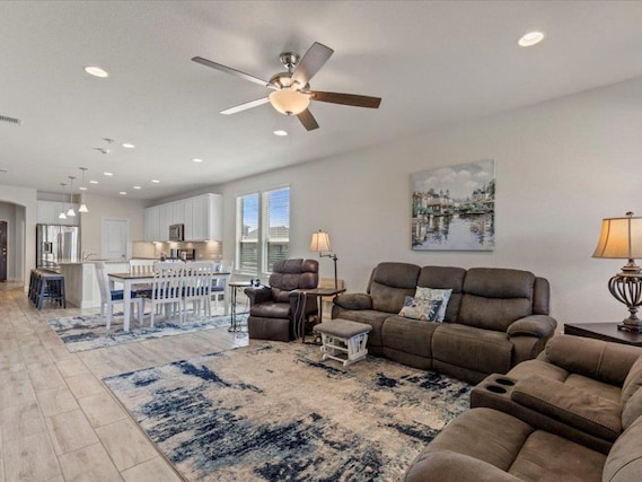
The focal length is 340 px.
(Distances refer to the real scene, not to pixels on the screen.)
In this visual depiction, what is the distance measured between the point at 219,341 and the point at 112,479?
2.54 metres

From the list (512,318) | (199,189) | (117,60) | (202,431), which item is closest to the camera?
(202,431)

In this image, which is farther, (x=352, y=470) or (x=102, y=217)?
(x=102, y=217)

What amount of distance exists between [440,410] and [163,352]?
302 cm

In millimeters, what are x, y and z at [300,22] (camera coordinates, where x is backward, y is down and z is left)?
(-2164, -1403, 128)

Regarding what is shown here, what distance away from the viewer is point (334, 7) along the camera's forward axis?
2044mm

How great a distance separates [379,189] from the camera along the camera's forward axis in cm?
474

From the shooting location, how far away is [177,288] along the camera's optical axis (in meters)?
5.20

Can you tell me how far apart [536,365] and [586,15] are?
2.19 metres

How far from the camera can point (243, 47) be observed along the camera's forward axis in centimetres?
244

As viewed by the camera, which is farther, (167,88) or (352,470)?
(167,88)

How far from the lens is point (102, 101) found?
11.1 ft

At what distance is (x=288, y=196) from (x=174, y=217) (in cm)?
418

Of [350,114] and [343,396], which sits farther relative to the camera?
[350,114]

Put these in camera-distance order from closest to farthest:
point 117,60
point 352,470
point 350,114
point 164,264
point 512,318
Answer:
point 352,470, point 117,60, point 512,318, point 350,114, point 164,264

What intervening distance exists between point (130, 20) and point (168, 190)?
279 inches

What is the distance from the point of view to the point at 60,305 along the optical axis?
6.69 m

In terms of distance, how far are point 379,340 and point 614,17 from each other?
10.3 feet

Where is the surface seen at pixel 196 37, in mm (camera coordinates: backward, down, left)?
(-2344, -1403, 855)

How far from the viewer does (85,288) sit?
6.56 m

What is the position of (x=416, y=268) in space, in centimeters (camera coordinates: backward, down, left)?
(-410, 33, -117)

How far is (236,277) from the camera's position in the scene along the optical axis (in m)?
7.46

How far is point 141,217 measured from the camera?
10558 mm
